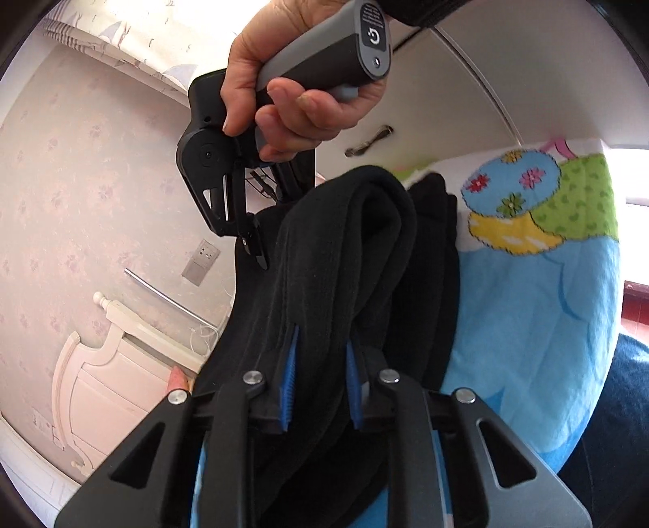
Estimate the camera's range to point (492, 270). approximately 0.149 meters
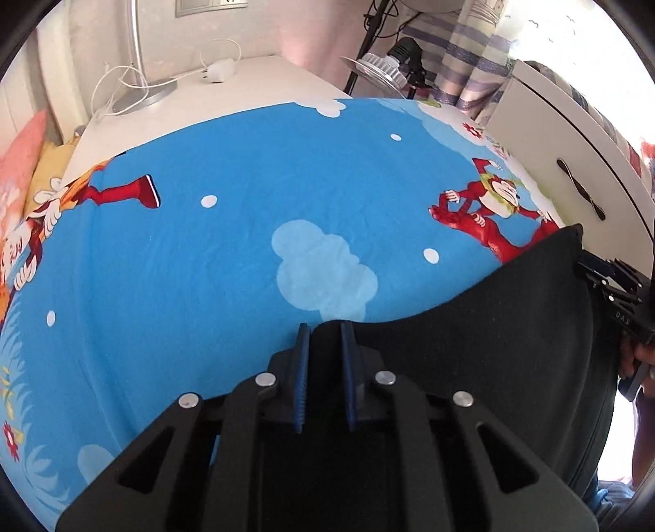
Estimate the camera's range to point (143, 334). approximately 0.107 meters
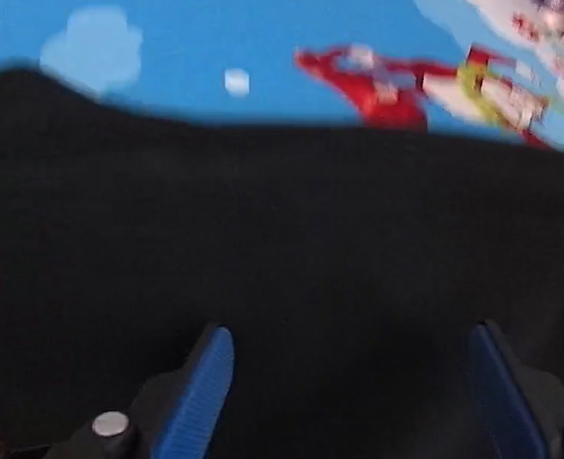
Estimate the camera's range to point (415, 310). approximately 0.150 meters
